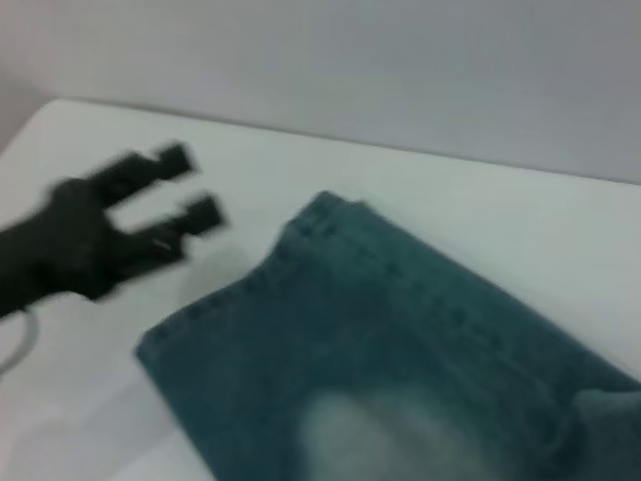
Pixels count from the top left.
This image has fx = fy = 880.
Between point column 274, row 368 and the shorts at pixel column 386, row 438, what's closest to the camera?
The shorts at pixel column 386, row 438
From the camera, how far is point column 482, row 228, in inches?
Around 20.4 inches
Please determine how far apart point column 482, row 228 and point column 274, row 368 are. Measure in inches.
Around 5.9 inches
